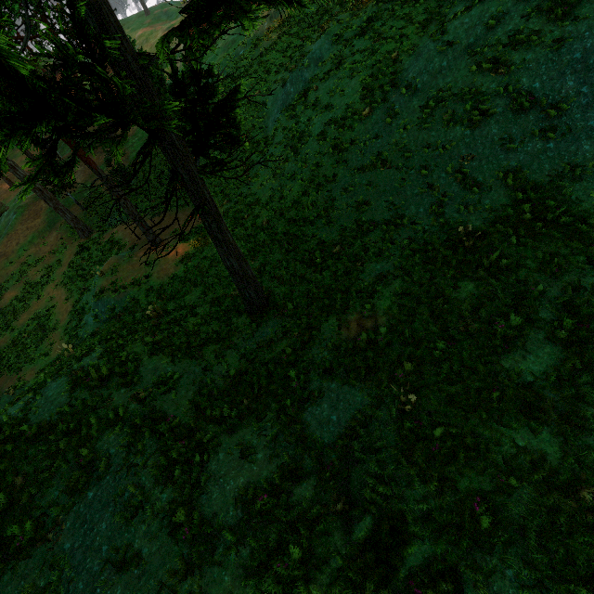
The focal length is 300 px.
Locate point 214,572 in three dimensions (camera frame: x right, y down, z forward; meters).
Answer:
(-1.45, 4.86, 5.24)

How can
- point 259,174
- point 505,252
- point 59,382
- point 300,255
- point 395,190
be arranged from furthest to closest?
point 259,174 → point 300,255 → point 395,190 → point 59,382 → point 505,252

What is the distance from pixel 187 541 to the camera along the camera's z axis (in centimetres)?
563

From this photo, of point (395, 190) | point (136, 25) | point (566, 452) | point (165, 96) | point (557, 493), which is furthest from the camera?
point (136, 25)

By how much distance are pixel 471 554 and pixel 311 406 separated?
4287mm

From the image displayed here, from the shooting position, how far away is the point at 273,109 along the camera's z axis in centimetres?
2247

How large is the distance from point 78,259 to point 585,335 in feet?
105

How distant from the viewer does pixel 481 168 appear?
33.4 ft

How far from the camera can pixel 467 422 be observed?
6133 millimetres

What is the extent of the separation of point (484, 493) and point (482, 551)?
86cm

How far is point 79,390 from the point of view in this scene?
9.37 metres

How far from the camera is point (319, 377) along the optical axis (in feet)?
28.3

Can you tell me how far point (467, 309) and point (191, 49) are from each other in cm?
946

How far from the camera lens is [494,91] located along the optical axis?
10.2 meters

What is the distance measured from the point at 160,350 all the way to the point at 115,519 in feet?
17.9

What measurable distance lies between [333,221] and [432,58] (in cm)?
767

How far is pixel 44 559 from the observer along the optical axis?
604 cm

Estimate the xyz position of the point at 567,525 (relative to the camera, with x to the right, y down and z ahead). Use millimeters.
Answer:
(4266, 3608, 4684)

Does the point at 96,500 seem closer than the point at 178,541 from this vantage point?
No

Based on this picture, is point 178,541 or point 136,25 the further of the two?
point 136,25

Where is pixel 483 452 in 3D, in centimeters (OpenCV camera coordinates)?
(357, 298, 569)

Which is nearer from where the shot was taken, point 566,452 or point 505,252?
point 566,452

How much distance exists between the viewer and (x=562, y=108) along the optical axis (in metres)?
9.02
